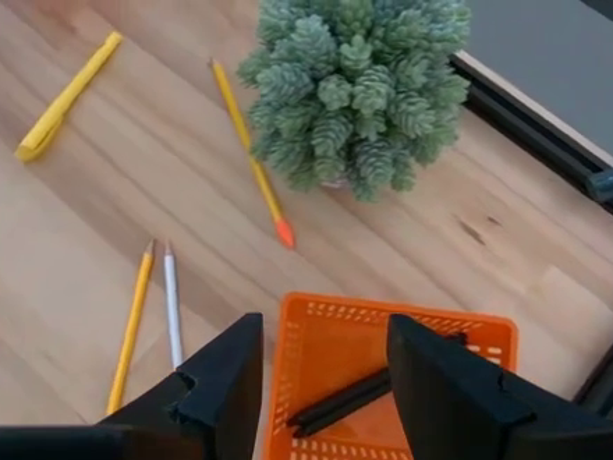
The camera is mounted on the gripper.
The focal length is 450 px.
The distance from the fingertips to the yellow pencil @ (x=283, y=229) is 24.9 centimeters.
The axial distance from the jaws to the whitish pencil @ (x=169, y=253) is 24.2 centimeters.
With respect to the gripper tips, the lateral displacement of the potted plant @ (x=354, y=110) is 2.7 centimeters right.
Seen from the wrist camera, the whitish pencil @ (x=169, y=253) is offset from the fingertips by 10.5 centimeters left.
